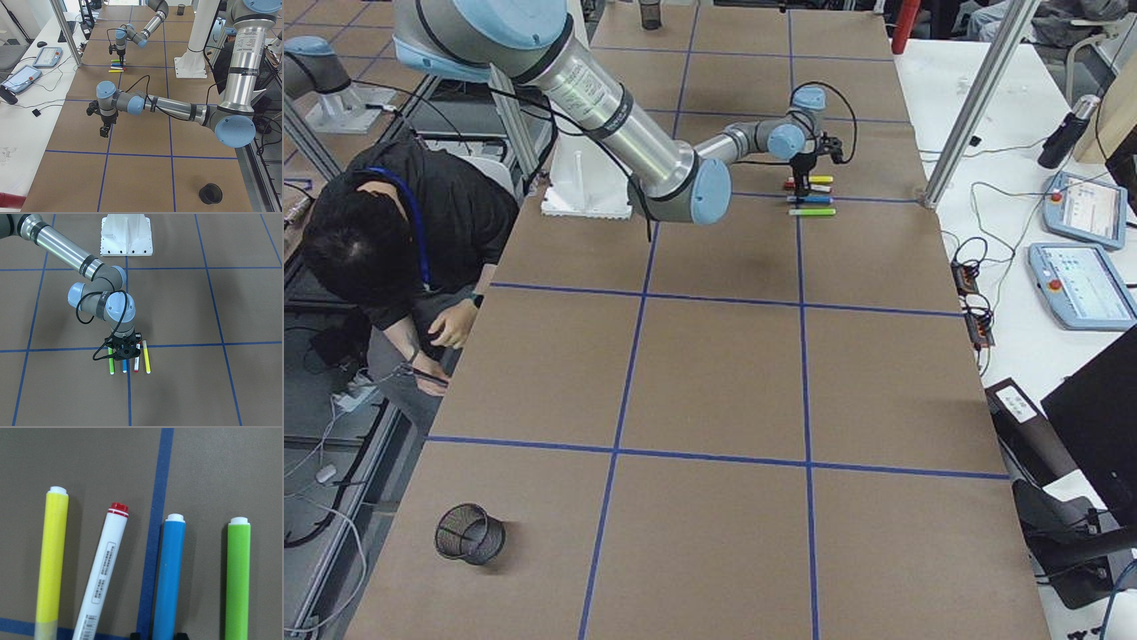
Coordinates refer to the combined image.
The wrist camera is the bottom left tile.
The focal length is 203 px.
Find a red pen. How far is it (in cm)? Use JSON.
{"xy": [103, 582], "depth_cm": 14.3}
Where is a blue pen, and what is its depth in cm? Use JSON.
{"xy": [169, 573], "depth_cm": 14.4}
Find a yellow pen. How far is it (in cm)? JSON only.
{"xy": [51, 560], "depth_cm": 14.7}
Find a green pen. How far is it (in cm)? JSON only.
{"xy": [238, 577], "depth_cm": 14.6}
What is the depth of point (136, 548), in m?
0.16
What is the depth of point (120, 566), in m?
0.16
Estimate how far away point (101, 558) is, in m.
0.14
